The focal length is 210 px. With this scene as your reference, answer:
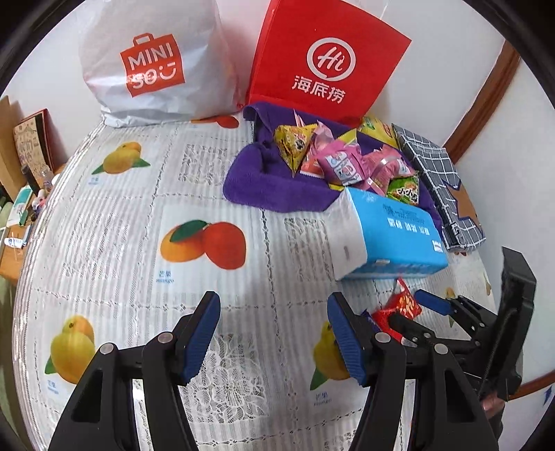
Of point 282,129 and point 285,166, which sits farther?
point 285,166

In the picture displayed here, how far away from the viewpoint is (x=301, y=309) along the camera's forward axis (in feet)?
0.616

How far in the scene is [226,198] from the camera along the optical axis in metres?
0.229

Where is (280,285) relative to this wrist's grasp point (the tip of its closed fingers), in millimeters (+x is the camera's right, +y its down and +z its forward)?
(7, 6, 64)

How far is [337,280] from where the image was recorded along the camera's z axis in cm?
21.4

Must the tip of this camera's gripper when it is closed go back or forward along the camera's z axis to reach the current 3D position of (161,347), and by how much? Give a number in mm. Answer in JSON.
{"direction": "back", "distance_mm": 66}

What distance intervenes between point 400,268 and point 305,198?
12.9 centimetres

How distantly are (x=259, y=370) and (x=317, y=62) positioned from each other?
1.361 feet

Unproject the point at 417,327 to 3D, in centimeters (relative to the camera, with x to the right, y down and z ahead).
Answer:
(13.5, 8.1, 15.5)

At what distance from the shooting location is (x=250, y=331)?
165mm

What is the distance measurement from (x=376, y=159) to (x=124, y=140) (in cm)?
39.4

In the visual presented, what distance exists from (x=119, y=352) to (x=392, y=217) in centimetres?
24.5

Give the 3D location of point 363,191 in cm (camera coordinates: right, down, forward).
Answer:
(9.6, -5.3, 21.0)

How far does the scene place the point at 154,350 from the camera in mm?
62

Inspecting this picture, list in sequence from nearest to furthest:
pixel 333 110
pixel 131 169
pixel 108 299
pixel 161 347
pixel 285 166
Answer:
pixel 161 347 → pixel 108 299 → pixel 131 169 → pixel 285 166 → pixel 333 110

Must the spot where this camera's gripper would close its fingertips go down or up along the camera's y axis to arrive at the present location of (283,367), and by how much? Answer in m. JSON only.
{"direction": "down", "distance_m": 0.070}

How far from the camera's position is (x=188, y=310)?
0.523ft

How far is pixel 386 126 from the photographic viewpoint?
0.421 m

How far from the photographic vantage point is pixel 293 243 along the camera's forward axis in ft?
0.733

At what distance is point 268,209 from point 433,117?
641 millimetres

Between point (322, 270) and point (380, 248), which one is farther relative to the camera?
point (322, 270)

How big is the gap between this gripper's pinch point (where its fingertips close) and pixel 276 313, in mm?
57

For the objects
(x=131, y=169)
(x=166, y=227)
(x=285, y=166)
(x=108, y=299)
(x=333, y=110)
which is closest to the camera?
(x=108, y=299)

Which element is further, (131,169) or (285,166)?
(285,166)

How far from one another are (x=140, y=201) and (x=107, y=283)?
3.80 inches

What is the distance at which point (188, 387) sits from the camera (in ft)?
0.412

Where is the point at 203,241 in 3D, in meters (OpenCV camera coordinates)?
(-0.067, 0.000, 0.195)
